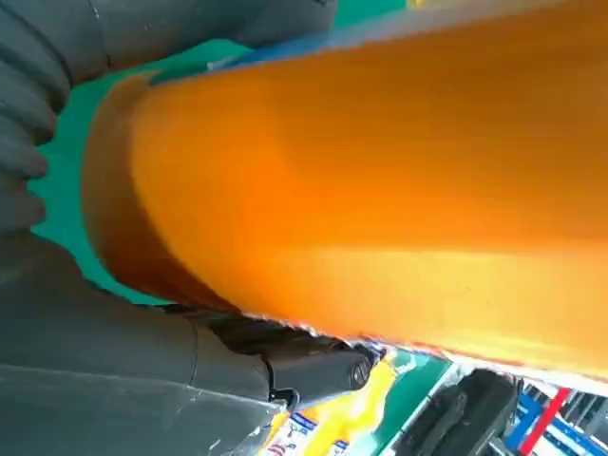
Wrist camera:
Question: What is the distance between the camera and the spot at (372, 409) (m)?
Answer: 0.434 m

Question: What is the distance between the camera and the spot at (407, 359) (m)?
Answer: 0.446 m

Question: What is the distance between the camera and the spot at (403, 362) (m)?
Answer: 0.450 m

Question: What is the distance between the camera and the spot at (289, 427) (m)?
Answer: 0.341 m

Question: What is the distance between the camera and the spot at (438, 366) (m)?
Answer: 0.755 m

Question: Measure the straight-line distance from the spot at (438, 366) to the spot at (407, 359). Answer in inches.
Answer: 14.1 in

